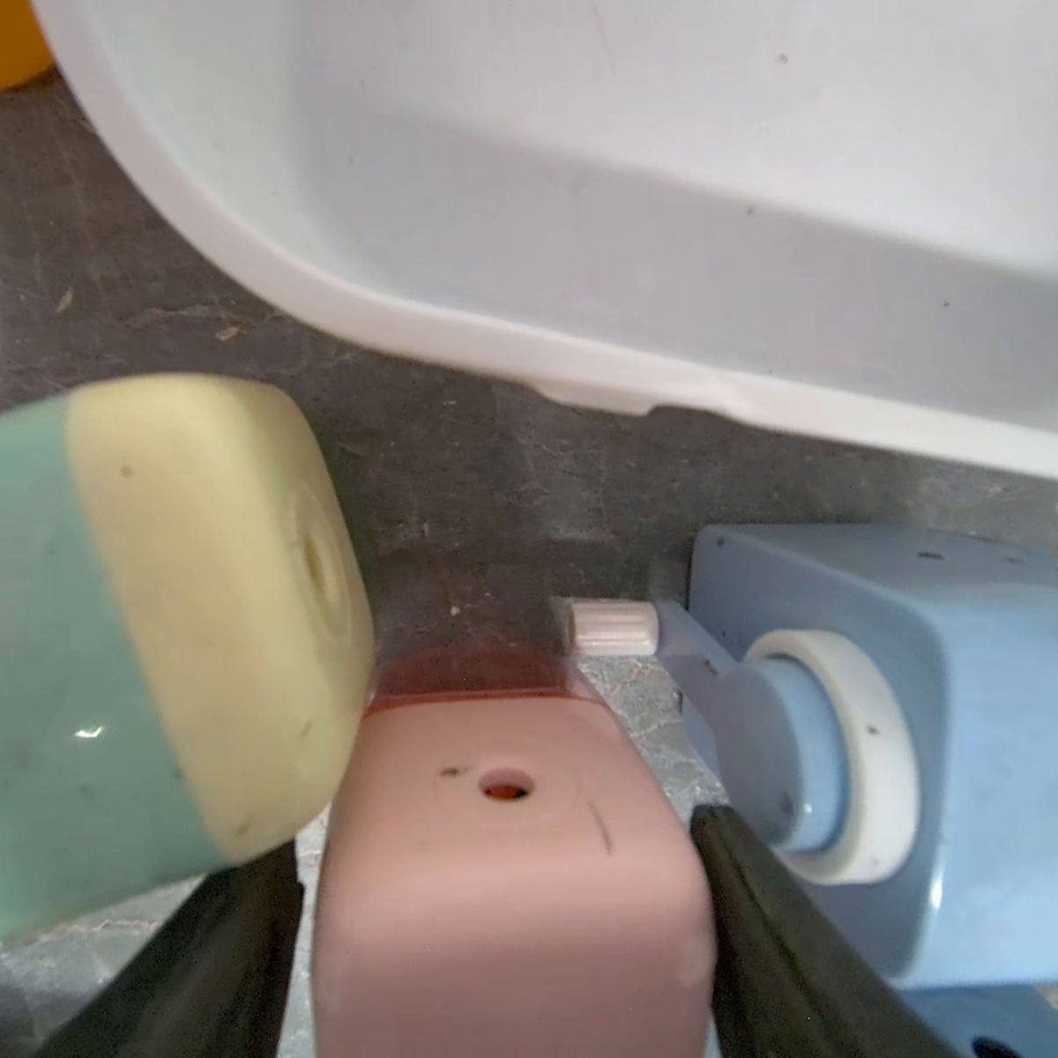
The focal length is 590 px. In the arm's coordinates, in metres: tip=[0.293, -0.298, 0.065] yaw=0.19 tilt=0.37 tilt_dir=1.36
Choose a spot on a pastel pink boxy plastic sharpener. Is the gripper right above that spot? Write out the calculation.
Pastel pink boxy plastic sharpener: pixel (502, 917)
Spot straight below the gripper: (485, 847)
Error right in the picture ≈ -0.001 m
Error up in the picture ≈ 0.008 m (measured in the arm's xy plane; from this camera angle, the point appears below the landing spot)
Picture right, in the arm's axes = (cos(yaw), sin(yaw)) = (cos(0.19), sin(0.19)) = (0.982, 0.189)
Picture up, in the arm's axes = (-sin(yaw), cos(yaw)) = (-0.189, 0.982)
Move = error right * picture right + error up * picture up = -0.001 * (0.982, 0.189) + 0.008 * (-0.189, 0.982) = (-0.002, 0.008) m
Goal = tip + move = (0.293, -0.298) + (-0.002, 0.008) = (0.291, -0.290) m
Distance to move = sqrt((-0.002)^2 + 0.008^2) = 0.008 m
Lined up (within 0.02 m)? 0.008 < 0.02, so yes
